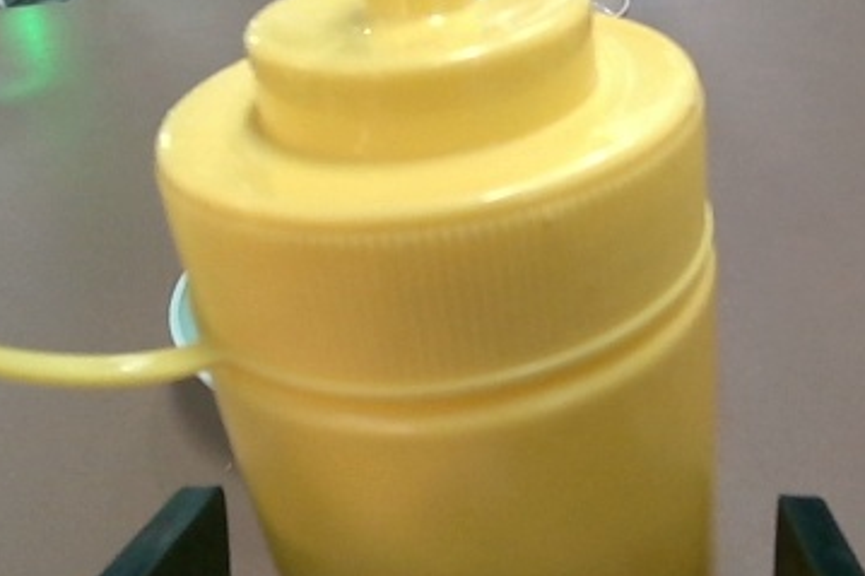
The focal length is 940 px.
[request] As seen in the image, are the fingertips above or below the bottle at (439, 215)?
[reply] The fingertips appear below the bottle at (439, 215) in the image.
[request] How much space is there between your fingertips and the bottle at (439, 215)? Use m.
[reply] Around 0.098 m to the bottle at (439, 215).
